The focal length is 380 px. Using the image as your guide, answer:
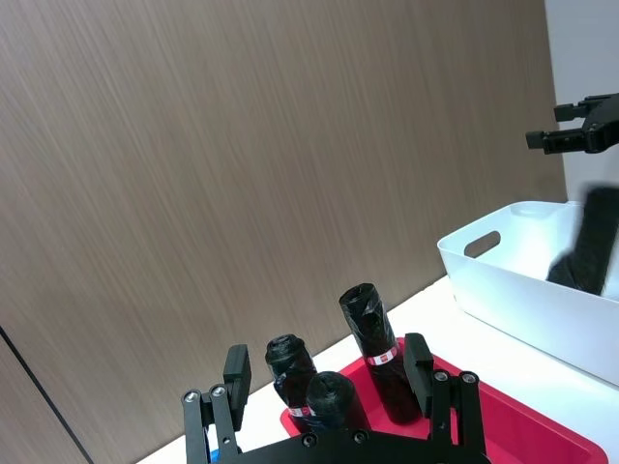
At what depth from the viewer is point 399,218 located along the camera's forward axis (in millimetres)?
651

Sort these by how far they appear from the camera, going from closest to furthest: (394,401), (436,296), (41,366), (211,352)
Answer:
(394,401), (41,366), (211,352), (436,296)

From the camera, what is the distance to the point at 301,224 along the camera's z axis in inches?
22.62

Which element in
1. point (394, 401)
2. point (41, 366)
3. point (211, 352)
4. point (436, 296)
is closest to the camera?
point (394, 401)

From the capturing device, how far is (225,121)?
50.7 centimetres

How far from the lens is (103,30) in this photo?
436 mm

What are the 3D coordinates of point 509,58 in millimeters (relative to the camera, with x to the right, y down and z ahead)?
(371, -316, 707)

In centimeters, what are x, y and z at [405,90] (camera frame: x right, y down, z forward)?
(15.4, -22.3, 62.1)

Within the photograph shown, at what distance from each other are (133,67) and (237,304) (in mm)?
335

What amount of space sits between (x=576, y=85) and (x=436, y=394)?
0.81m

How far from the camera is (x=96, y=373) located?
477mm

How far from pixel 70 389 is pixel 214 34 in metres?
0.48

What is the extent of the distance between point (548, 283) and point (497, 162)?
1.229ft

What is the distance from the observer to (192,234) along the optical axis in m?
0.51

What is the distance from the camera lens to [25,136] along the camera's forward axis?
416mm

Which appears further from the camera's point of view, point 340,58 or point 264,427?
point 340,58

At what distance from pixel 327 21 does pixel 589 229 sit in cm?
43.5

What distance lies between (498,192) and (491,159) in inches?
2.68

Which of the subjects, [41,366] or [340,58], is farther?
[340,58]

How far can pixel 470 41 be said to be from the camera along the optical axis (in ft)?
2.18

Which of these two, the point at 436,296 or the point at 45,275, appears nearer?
the point at 45,275

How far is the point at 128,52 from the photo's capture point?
449 mm

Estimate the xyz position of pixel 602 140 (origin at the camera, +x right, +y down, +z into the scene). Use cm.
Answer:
(28.0, -8.3, 36.4)
